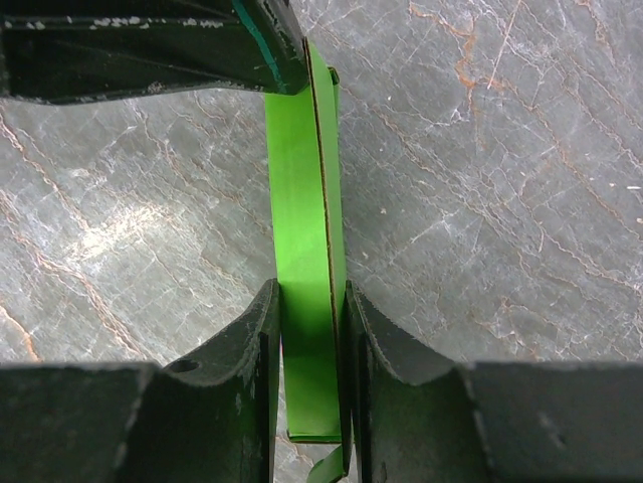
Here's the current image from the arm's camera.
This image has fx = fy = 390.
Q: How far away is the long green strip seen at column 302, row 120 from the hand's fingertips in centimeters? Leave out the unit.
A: 6.2
